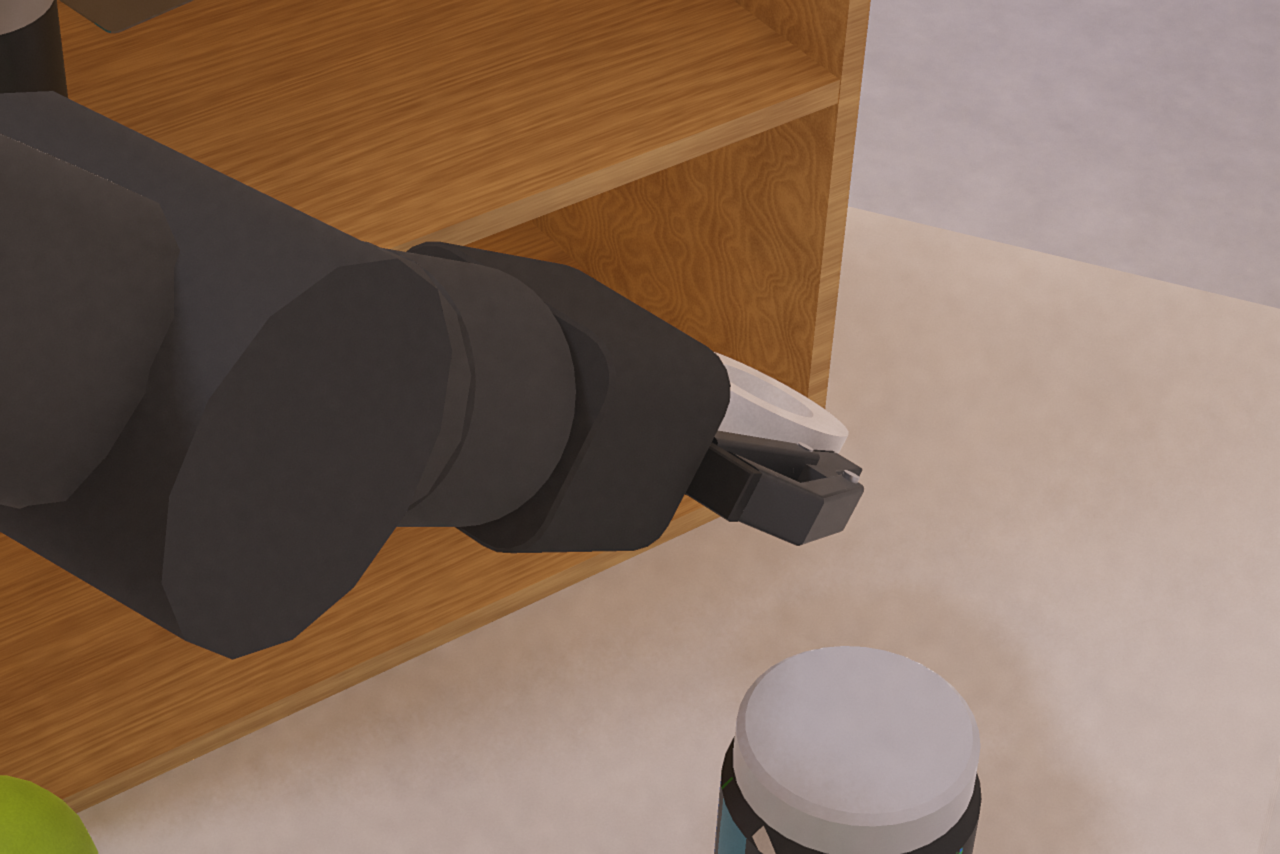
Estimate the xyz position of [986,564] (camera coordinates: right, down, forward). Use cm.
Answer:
(11.4, 4.5, 87.5)

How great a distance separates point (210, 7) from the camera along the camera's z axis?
815mm

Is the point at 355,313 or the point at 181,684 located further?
the point at 181,684

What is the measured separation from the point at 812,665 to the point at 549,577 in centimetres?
22.0

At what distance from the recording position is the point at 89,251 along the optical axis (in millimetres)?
432

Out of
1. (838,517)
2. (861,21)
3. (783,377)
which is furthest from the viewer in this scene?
(783,377)

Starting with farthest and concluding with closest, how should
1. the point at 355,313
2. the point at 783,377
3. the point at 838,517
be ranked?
the point at 783,377 > the point at 838,517 > the point at 355,313

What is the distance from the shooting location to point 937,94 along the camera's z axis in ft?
8.696

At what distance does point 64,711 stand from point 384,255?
36.8 centimetres

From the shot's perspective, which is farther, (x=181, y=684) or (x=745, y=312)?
(x=745, y=312)

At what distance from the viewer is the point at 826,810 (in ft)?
1.994

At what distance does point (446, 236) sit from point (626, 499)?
145 millimetres

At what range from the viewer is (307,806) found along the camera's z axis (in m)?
0.784

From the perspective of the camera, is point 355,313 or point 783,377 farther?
point 783,377

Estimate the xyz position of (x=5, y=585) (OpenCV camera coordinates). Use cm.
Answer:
(-20.0, 5.0, 83.7)

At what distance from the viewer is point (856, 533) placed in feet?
2.901

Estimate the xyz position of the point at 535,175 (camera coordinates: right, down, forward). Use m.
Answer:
(-0.030, -0.071, 0.755)

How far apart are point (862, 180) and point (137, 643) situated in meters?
1.776

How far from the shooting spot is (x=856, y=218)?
1.020 metres

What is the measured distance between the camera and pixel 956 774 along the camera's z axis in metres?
0.617

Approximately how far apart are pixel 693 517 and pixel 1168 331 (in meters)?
0.210

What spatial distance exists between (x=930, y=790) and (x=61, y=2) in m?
0.381

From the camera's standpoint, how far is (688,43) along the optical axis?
811mm
